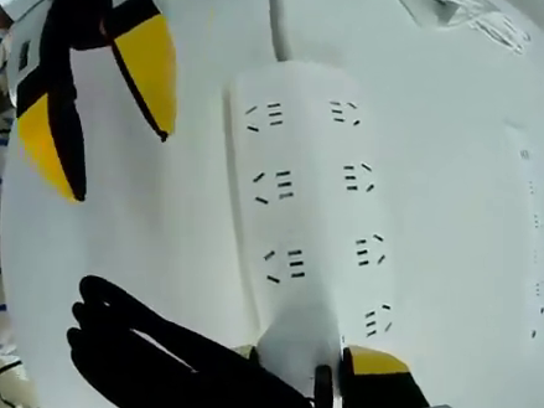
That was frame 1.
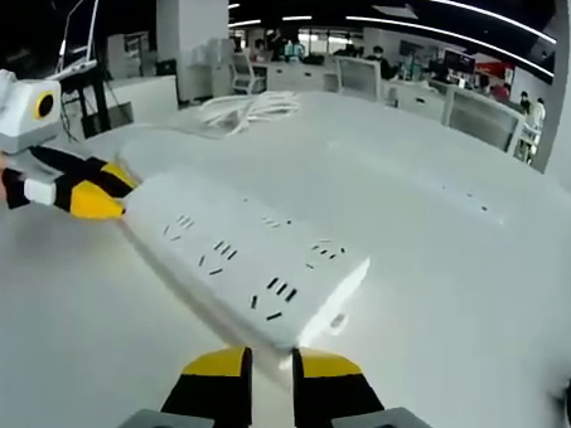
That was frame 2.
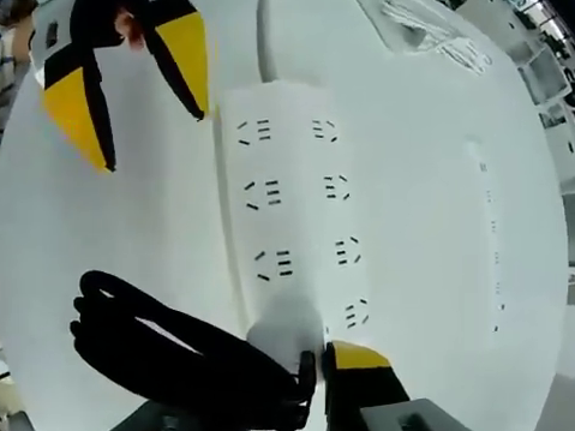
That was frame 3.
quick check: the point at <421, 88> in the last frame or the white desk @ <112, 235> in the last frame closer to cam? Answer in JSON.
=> {"result": "white desk @ <112, 235> in the last frame"}
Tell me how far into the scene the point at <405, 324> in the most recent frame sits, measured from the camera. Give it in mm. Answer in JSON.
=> {"result_mm": 202}
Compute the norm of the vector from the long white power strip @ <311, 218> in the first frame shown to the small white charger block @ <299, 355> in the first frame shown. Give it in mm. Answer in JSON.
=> {"result_mm": 74}
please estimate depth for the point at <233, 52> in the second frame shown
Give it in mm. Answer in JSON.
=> {"result_mm": 3476}
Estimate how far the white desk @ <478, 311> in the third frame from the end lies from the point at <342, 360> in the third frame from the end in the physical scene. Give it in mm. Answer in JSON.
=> {"result_mm": 185}
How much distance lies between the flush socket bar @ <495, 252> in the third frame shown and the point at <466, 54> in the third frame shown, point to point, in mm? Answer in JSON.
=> {"result_mm": 314}
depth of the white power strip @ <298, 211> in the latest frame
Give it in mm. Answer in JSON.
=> {"result_mm": 160}
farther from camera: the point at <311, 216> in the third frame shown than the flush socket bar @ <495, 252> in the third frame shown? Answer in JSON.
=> {"result": false}
